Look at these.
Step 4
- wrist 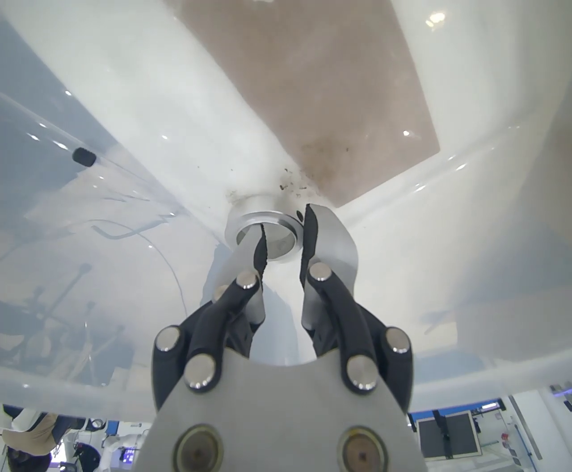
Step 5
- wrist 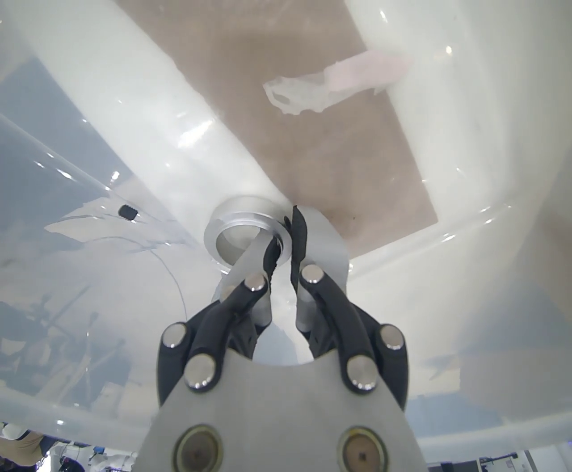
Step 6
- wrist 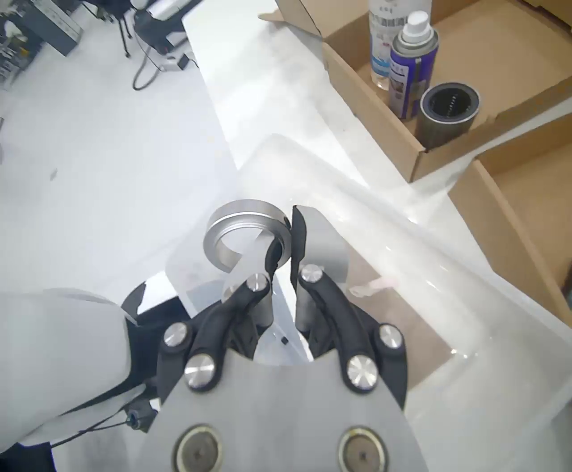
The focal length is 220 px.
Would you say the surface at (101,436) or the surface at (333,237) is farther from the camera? The surface at (101,436).
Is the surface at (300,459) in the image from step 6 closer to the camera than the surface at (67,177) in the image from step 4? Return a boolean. True
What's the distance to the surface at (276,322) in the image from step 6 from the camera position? About 270 mm.
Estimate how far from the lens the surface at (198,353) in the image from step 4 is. About 62 mm.
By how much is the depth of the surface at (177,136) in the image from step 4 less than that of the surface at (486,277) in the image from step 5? 62 mm.
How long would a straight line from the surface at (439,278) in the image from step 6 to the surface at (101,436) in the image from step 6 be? About 2030 mm.
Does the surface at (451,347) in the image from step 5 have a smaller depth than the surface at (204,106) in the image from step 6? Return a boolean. True
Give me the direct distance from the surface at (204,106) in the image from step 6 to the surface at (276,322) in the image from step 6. About 1747 mm.
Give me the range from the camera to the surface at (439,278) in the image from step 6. About 218 mm.
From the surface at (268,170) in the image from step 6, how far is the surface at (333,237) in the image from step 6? About 254 mm.
